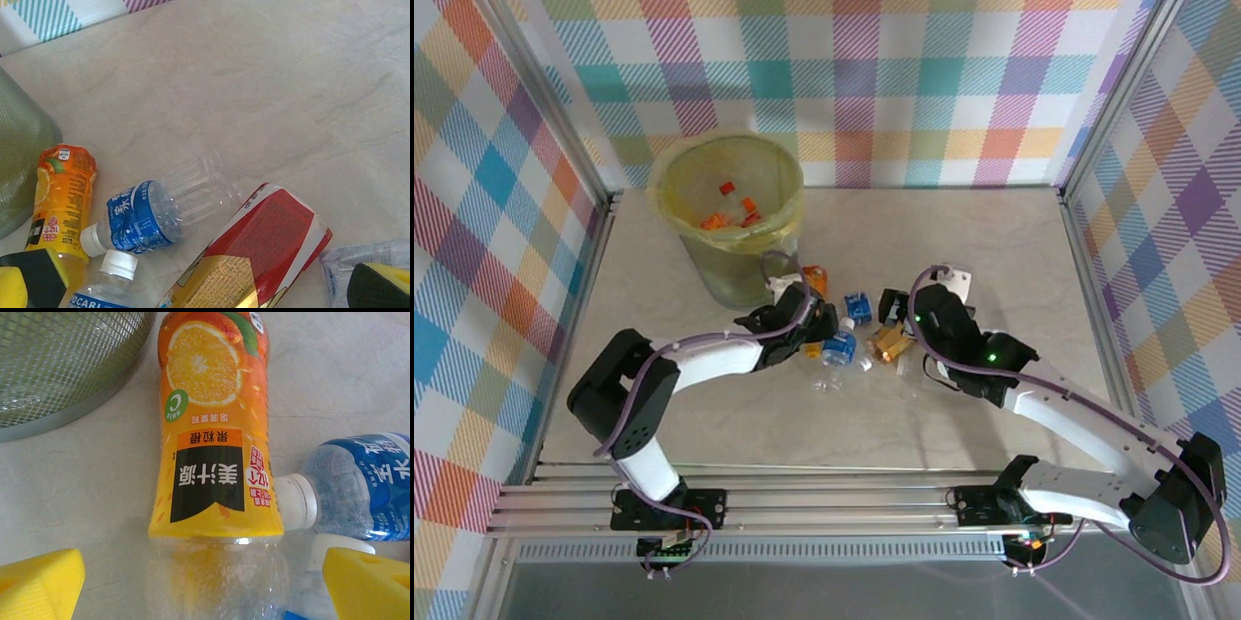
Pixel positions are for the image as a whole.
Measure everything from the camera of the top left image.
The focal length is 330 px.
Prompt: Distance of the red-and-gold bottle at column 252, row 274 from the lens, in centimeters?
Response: Roughly 23.2 cm.

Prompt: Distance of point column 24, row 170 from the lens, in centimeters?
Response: Roughly 35.7 cm.

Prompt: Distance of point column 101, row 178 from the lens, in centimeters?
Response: Roughly 38.8 cm.

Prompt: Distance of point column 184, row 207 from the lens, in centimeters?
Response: Roughly 33.7 cm.

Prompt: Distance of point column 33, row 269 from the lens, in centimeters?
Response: Roughly 21.8 cm.

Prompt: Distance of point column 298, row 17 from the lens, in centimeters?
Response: Roughly 43.3 cm.

